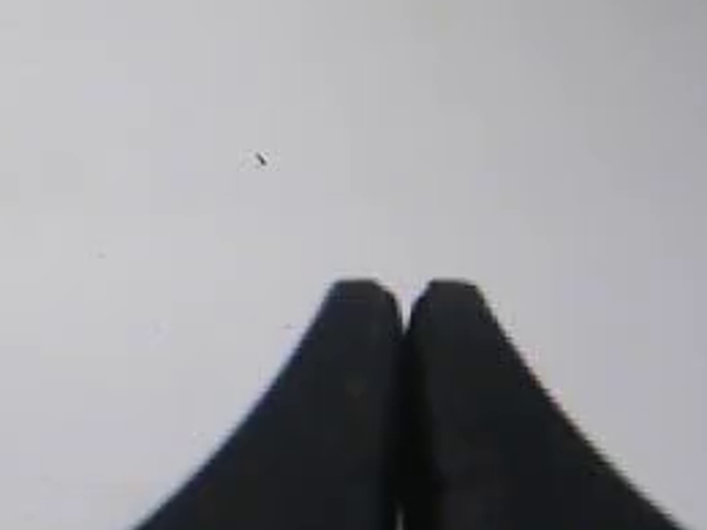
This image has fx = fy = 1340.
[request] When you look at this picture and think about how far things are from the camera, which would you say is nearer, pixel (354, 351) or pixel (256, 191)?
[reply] pixel (354, 351)
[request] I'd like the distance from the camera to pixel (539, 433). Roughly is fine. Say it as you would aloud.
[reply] ninety millimetres
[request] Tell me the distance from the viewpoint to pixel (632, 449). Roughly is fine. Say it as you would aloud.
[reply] three hundred forty-seven millimetres
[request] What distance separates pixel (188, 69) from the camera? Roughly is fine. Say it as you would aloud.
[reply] four hundred sixty-eight millimetres
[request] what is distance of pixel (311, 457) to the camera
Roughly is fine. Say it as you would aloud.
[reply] eighty-seven millimetres
